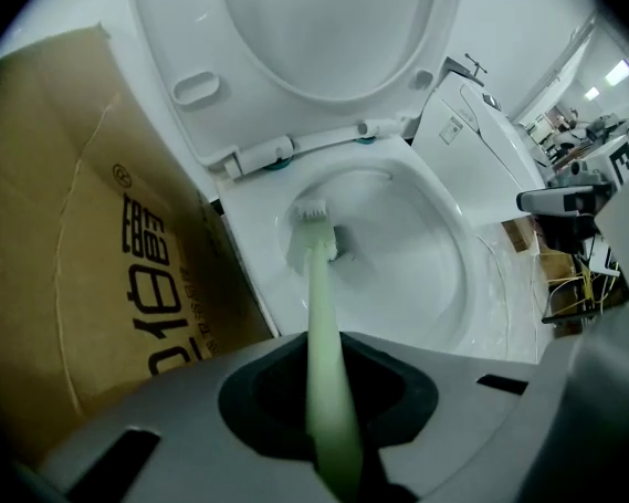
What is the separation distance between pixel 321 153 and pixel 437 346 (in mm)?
357

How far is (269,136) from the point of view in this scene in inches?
6.85

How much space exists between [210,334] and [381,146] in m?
0.411

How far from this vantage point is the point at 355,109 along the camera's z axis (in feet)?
0.618

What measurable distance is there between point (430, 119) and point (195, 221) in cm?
89.7

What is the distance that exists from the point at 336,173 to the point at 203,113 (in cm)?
21.2

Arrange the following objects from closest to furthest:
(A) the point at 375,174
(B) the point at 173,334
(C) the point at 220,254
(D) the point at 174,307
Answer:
(B) the point at 173,334, (D) the point at 174,307, (A) the point at 375,174, (C) the point at 220,254

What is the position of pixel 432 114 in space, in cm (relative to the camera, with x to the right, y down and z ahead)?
(47.4, -55.9, 47.3)

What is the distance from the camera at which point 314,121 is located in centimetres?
18.6

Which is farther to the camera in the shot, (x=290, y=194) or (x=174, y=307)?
(x=290, y=194)

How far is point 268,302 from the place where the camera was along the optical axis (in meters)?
0.173

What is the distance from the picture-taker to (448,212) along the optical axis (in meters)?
0.242

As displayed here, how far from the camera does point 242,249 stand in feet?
0.616

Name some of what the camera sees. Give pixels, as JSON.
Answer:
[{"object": "toilet brush", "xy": [316, 292]}]

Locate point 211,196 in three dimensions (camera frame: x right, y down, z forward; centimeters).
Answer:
(-35.9, -19.3, 51.8)

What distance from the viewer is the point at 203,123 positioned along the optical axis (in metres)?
0.117

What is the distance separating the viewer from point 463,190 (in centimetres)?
52.6

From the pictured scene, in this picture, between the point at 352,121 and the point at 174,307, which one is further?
the point at 352,121
